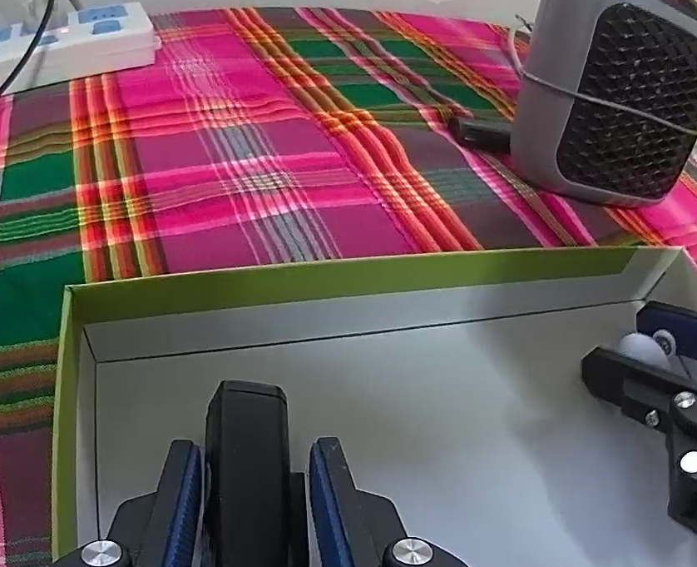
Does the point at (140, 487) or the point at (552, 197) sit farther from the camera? The point at (552, 197).
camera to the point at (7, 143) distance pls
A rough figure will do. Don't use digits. Two hundred fifteen millimetres.
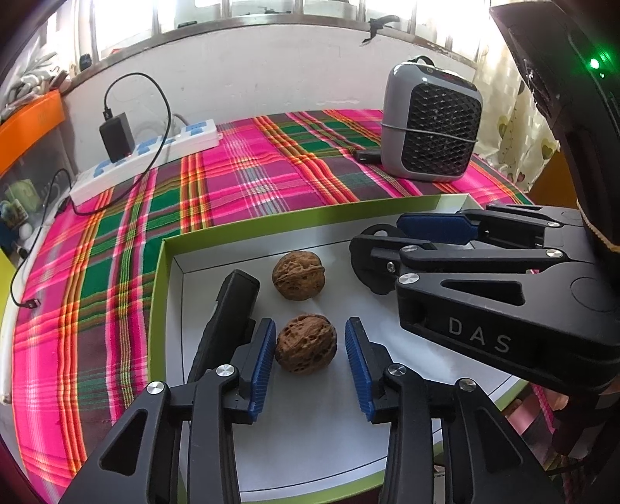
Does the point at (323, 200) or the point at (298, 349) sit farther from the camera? The point at (323, 200).
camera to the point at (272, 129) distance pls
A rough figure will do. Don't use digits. Three hundred twenty-nine millimetres.
